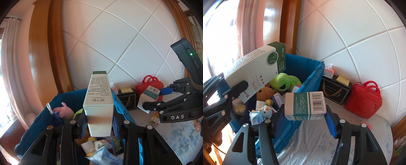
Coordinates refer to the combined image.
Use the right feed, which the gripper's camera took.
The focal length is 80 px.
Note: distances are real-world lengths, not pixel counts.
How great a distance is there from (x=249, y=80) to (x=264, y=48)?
7.1 cm

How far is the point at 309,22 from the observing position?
0.503 m

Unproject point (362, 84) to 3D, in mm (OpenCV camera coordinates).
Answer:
(417, -11, 454)

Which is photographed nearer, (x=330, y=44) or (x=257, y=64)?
(x=257, y=64)

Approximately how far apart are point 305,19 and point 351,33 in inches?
15.89

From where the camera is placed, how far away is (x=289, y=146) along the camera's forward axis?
330mm

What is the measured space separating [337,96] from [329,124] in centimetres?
55.3

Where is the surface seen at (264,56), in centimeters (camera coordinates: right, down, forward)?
(-7.2, -5.3, 12.2)

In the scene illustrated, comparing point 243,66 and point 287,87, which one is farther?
point 287,87

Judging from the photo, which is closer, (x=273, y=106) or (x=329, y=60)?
(x=273, y=106)

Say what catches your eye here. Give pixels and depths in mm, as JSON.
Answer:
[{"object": "black gift box", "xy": [335, 90], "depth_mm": 571}, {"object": "white tiled wall", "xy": [361, 38], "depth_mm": 363}, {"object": "glossy red hard-shell handbag", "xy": [363, 100], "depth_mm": 420}]

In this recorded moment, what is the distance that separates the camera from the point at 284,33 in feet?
1.877

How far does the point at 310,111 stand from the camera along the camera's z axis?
98mm

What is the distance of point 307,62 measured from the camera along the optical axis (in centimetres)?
54.7

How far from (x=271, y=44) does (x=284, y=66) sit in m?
0.067

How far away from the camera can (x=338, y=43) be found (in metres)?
0.489

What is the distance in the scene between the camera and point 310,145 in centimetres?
34.7

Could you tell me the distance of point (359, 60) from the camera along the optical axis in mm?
462
